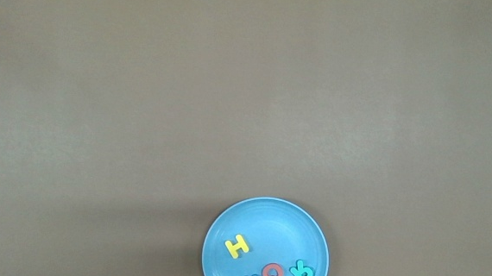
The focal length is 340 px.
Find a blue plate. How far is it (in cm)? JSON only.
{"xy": [266, 251], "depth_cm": 53.8}
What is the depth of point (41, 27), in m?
0.539
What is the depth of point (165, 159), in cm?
54.2
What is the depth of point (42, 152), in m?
0.552
